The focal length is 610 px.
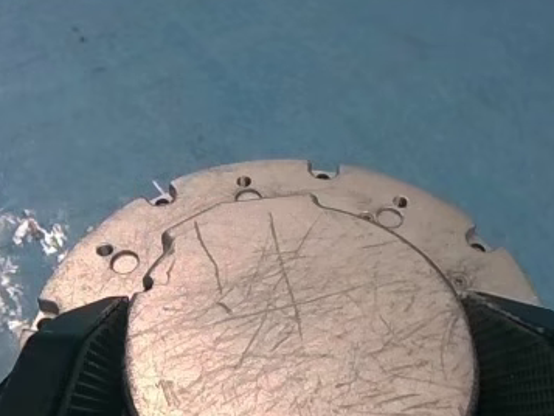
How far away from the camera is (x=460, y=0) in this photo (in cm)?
26.5

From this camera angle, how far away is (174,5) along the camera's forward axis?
9.55 inches

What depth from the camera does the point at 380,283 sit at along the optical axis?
10.5 cm

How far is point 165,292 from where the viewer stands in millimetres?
103

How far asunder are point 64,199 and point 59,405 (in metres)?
0.116

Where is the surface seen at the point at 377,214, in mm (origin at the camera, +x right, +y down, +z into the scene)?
(20, 1, 122)

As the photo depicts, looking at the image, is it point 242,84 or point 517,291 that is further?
point 242,84

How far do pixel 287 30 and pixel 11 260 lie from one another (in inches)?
5.41

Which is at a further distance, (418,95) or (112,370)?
(418,95)

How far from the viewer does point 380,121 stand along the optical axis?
0.211 m

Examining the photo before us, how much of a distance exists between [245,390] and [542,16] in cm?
23.2

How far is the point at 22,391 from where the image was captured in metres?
0.069

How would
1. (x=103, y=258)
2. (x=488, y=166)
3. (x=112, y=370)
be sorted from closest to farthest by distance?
(x=112, y=370) < (x=103, y=258) < (x=488, y=166)

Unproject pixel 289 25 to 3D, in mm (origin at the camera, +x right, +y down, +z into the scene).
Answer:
(4, -70, 243)

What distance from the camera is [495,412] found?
8.9cm

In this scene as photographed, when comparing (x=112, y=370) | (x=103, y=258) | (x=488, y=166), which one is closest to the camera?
(x=112, y=370)

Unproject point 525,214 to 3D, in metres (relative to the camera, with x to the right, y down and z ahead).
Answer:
(0.073, 0.002, 0.189)

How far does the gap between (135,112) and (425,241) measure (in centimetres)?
11.8

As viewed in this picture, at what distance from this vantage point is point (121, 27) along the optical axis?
23.0cm

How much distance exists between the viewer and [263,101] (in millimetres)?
212

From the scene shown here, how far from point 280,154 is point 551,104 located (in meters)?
0.101

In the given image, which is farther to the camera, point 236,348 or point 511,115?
point 511,115

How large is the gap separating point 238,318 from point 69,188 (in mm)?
100
